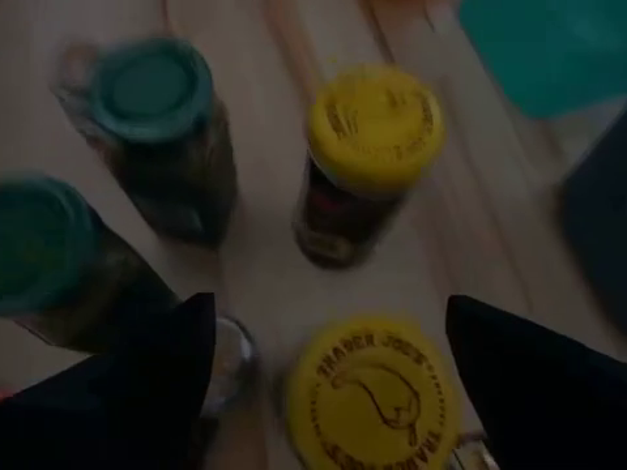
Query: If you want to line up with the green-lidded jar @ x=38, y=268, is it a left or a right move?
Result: For the green-lidded jar @ x=38, y=268, it's left.
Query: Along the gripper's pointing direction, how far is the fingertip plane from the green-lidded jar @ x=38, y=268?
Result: Approximately 1.7 cm.
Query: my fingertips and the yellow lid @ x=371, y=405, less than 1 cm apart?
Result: No.
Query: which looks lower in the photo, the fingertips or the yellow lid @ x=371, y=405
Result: In the photo, the yellow lid @ x=371, y=405 appears lower than the fingertips.
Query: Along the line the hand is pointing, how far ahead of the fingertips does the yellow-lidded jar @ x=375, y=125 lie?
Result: 5.6 cm from the fingertips.
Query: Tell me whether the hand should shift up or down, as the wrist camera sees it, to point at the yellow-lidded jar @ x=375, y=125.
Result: Should be up.
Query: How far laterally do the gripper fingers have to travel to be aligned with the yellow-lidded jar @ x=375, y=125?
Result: Something like 1.6 cm right.
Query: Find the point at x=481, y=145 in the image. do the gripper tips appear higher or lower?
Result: The gripper tips are lower in the image.
